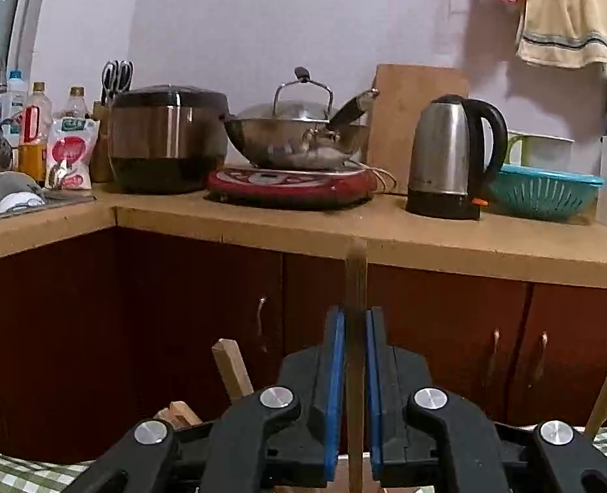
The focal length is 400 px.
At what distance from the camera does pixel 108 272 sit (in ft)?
2.339

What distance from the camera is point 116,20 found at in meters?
1.202

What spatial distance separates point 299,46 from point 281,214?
667 millimetres

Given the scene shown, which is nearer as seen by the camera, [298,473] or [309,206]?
[298,473]

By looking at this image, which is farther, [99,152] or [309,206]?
[99,152]

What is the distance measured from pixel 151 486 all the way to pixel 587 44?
3.685 feet

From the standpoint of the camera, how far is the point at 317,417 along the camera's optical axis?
7.6cm

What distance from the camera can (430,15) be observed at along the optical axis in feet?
3.092

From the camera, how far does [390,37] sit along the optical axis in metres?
0.995

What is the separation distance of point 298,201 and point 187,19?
3.079 ft

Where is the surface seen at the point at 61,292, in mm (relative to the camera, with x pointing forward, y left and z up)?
(601, 420, -84)

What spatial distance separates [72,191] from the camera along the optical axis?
84.5 centimetres

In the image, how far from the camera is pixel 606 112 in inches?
32.32

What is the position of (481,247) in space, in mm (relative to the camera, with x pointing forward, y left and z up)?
(512, -241, -3)

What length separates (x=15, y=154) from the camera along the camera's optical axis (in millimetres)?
826

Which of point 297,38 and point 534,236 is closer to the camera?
point 534,236

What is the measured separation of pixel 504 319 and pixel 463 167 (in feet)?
0.989
